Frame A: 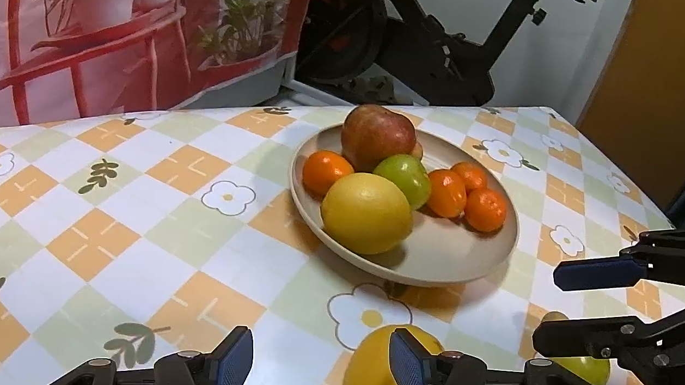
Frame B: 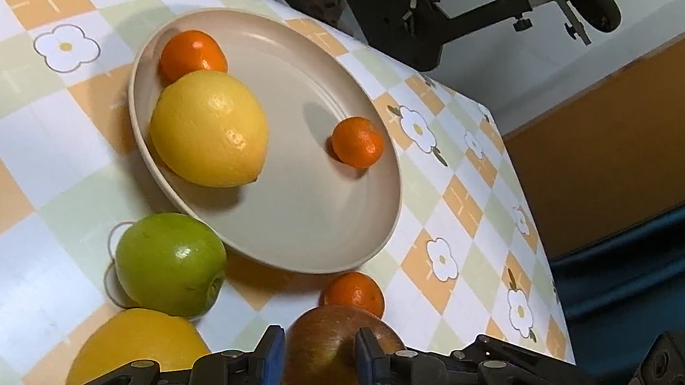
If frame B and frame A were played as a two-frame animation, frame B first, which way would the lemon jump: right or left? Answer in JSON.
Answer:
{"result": "right"}
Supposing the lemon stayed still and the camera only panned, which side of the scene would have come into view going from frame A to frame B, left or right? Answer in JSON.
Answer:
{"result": "right"}
